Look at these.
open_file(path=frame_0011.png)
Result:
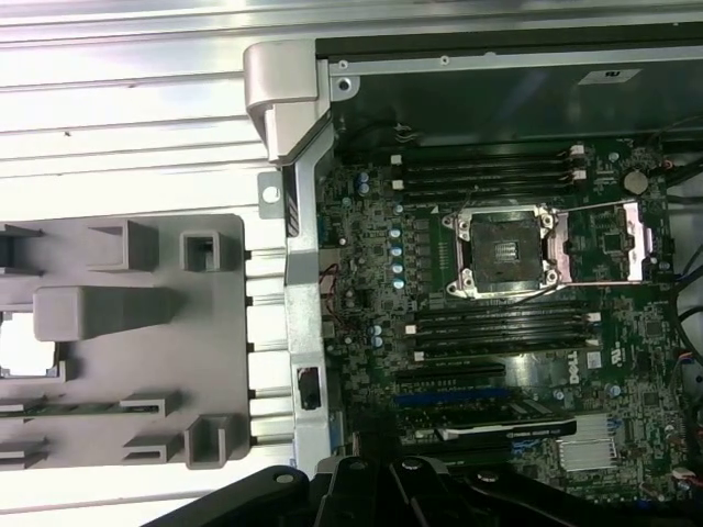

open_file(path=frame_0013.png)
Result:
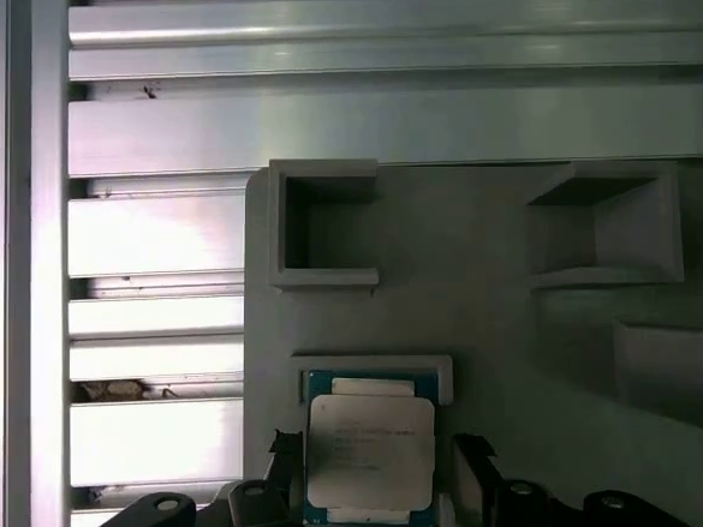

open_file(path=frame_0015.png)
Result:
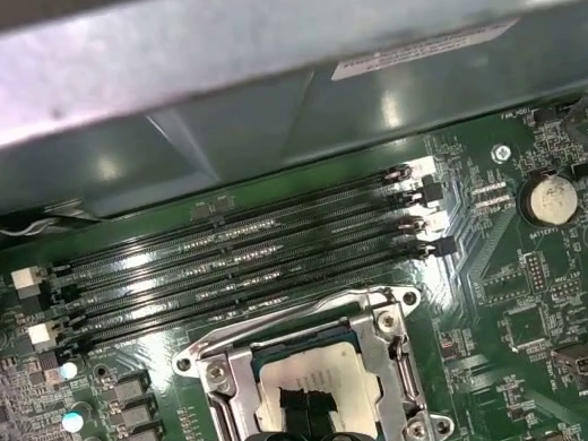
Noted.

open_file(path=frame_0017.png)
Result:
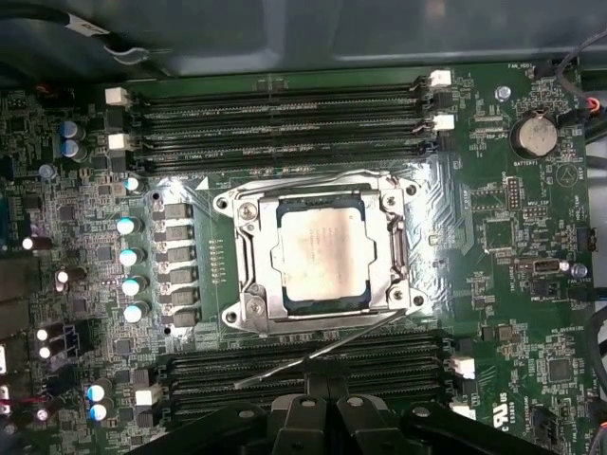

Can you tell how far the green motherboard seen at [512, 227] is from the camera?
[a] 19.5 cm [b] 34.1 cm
a
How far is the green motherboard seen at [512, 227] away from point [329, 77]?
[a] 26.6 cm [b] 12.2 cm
b
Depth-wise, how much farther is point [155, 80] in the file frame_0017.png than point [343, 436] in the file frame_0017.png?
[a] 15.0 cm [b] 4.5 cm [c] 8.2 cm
c
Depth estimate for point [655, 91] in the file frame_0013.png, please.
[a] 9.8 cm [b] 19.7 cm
b
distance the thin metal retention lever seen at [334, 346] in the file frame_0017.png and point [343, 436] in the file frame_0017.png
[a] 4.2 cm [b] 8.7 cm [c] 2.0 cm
b
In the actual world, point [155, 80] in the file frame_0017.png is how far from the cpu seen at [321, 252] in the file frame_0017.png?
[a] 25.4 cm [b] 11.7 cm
b
